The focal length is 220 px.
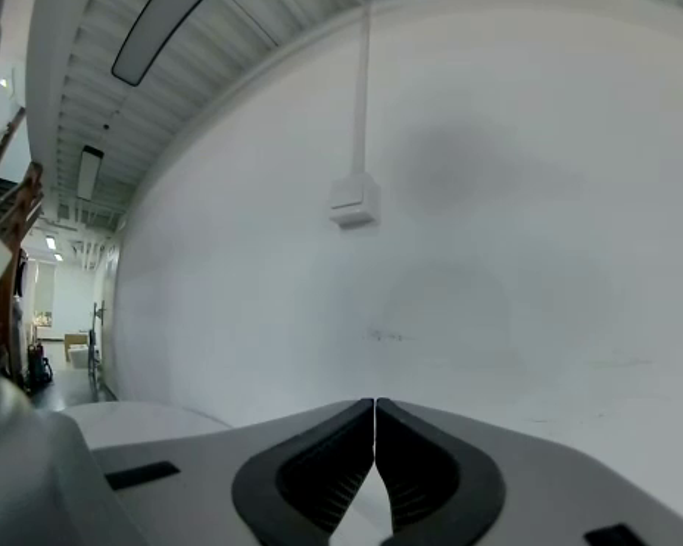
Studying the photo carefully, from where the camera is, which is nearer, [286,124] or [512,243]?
[512,243]

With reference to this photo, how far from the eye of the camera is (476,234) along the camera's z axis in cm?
32.1

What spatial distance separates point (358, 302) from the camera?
0.410 metres

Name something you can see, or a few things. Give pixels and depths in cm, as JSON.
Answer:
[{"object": "plain white wall", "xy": [495, 220], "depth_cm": 30.8}]

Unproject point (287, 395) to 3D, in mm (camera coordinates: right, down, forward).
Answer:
(-129, 273, 463)

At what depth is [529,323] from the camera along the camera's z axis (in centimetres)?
25.6

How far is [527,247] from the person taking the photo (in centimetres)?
27.5

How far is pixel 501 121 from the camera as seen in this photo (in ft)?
1.063

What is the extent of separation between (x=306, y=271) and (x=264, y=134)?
550 mm

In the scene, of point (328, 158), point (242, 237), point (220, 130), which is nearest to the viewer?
point (328, 158)

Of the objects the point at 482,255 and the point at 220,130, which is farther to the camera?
the point at 220,130

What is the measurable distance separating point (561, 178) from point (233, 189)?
0.878m

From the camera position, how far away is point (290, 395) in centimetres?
45.8

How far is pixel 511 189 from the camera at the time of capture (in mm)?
301

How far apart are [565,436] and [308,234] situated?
0.623 metres

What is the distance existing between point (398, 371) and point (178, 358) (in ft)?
2.934

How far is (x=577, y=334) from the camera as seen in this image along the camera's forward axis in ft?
0.693

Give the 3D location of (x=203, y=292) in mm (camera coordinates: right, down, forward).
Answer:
(-471, 57, 718)
